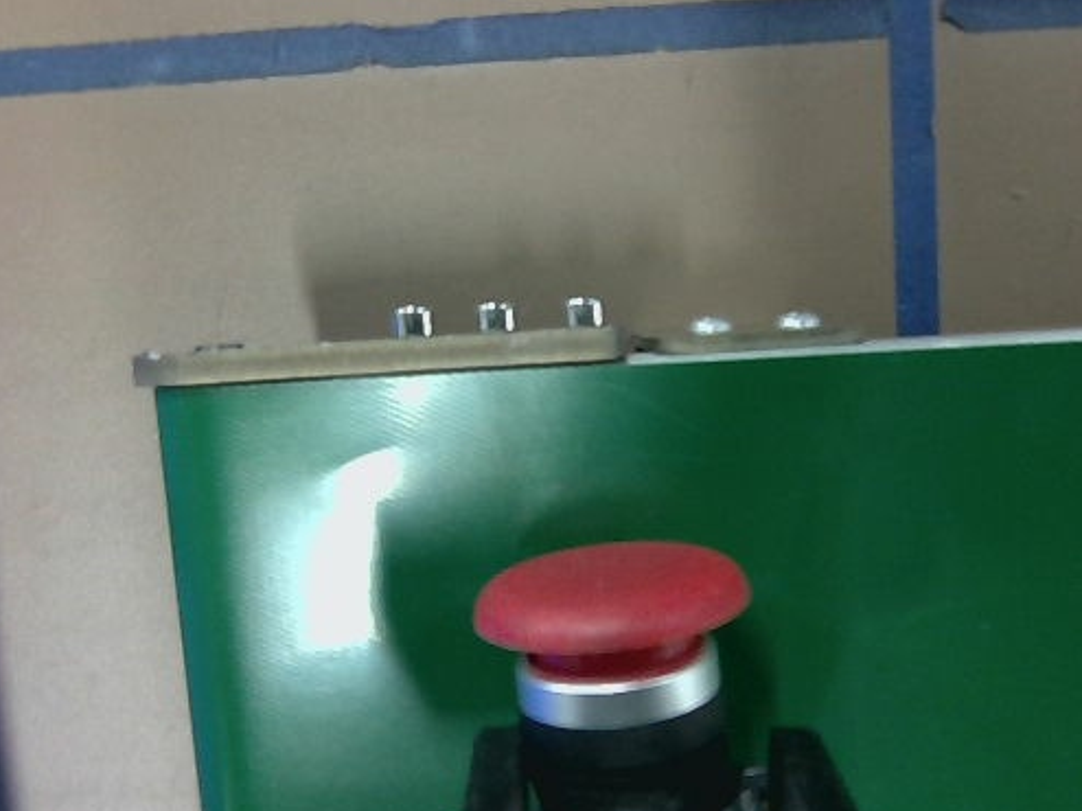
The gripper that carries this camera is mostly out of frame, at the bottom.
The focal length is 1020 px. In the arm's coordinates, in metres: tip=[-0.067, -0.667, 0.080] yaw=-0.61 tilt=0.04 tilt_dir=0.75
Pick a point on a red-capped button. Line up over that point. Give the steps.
Red-capped button: at (585, 603)
Where the gripper would land: (662, 787)
Error right in the image: about -0.011 m
Error up in the image: about 0.031 m
Image right, in the arm's axes = (cos(yaw), sin(yaw)) = (cos(-0.61), sin(-0.61)) = (0.820, -0.573)
Image up, in the arm's axes = (-sin(yaw), cos(yaw)) = (0.573, 0.820)
Move = error right * image right + error up * image up = -0.011 * (0.820, -0.573) + 0.031 * (0.573, 0.820) = (0.009, 0.032) m
New position = tip + move = (-0.067, -0.667) + (0.009, 0.032) = (-0.058, -0.635) m
Distance to move = sqrt(0.009^2 + 0.032^2) = 0.033 m
Lined up to begin with (within 0.02 m)? 0.033 >= 0.02, so no
